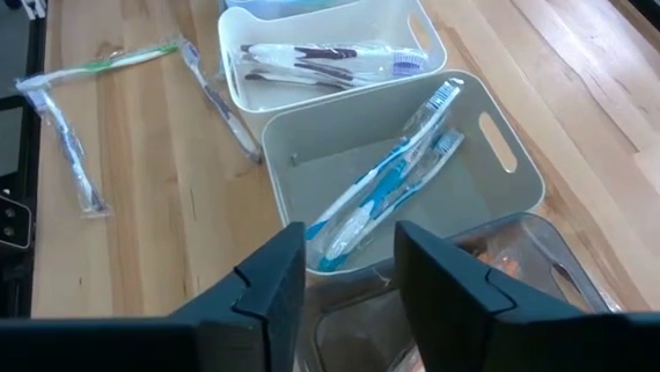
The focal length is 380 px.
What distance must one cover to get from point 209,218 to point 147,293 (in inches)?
3.27

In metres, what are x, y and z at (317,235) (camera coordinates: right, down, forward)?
(-0.010, 0.039, 0.303)

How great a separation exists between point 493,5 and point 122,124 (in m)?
0.471

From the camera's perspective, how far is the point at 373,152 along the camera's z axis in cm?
38.0

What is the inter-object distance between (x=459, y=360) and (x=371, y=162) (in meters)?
0.309

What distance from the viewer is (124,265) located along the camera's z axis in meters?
0.339

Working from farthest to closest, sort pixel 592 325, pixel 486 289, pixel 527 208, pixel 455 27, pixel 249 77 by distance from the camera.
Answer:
pixel 455 27
pixel 249 77
pixel 527 208
pixel 486 289
pixel 592 325

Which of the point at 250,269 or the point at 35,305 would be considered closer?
the point at 250,269

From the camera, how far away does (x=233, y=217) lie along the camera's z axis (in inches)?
14.09

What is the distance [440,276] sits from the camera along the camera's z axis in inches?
3.09

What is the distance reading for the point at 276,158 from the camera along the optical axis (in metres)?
0.328

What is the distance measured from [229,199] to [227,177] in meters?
0.025

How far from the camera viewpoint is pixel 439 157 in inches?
13.78

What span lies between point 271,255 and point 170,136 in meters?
0.360

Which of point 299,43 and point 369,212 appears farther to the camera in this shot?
point 299,43

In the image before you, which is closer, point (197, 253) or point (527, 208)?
point (527, 208)

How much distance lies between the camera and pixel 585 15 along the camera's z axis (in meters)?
0.464

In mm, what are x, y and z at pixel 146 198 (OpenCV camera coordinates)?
(-181, 13, 367)

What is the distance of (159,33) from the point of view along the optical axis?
46.4 centimetres

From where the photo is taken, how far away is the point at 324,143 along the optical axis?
361 millimetres

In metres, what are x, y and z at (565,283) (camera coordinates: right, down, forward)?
(0.165, 0.068, 0.268)

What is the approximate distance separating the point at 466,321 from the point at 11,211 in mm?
403

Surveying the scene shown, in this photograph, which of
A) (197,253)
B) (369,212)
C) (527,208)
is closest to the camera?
(527,208)
